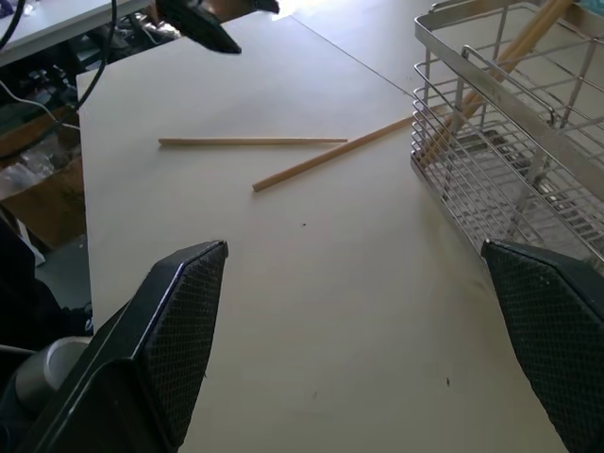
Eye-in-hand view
[request] Which has the lower depth value, point [265, 105] or point [503, 109]?
(A) point [503, 109]
(B) point [265, 105]
[reply] A
[request] Which has the lower depth value, point [142, 301] or point [548, 152]?
(A) point [548, 152]
(B) point [142, 301]
[reply] B
[request] Which has the lower depth value, point [166, 152] or point [149, 295]?
(A) point [149, 295]
(B) point [166, 152]
[reply] A
[request] If you stretched a string from point [149, 295] straight to point [503, 109], how long would it be?
(A) 0.20 m
(B) 0.09 m
[reply] A
